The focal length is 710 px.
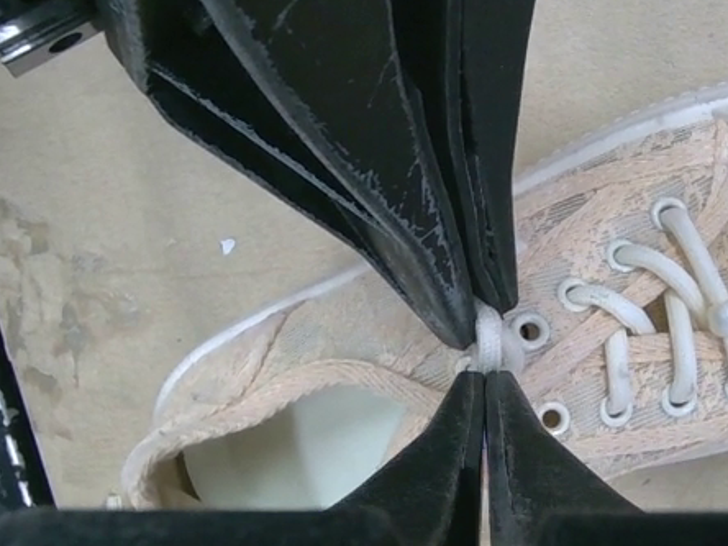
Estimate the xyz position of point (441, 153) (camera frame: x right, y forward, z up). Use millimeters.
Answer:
(13, 114, 19)

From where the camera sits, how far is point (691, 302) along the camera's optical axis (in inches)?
6.25

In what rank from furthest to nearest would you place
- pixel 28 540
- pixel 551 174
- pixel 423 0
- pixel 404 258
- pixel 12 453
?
1. pixel 12 453
2. pixel 551 174
3. pixel 404 258
4. pixel 423 0
5. pixel 28 540

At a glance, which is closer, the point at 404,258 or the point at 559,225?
the point at 404,258

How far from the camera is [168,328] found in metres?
0.268

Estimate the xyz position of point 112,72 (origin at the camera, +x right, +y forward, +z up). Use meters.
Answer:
(-0.086, 0.274, 0.070)

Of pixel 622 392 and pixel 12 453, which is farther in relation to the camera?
pixel 12 453

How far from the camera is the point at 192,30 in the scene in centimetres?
11.6

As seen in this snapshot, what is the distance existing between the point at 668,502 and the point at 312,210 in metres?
0.150

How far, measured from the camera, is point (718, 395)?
0.160 m

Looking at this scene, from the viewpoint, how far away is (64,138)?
0.281 metres

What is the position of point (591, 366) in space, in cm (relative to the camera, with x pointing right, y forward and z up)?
(5.4, 16.2, -2.2)

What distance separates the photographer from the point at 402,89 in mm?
98

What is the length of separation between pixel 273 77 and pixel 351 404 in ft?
0.405

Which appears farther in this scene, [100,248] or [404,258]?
[100,248]

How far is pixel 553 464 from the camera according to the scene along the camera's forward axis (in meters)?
0.090

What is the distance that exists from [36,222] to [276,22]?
237mm

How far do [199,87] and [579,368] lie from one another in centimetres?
10.0

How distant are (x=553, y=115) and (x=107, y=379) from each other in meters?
0.184

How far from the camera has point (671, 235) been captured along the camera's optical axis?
16.4cm

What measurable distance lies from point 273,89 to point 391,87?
0.72 inches

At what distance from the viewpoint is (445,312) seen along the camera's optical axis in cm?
13.7

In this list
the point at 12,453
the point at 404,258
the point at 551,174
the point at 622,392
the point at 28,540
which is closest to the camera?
the point at 28,540
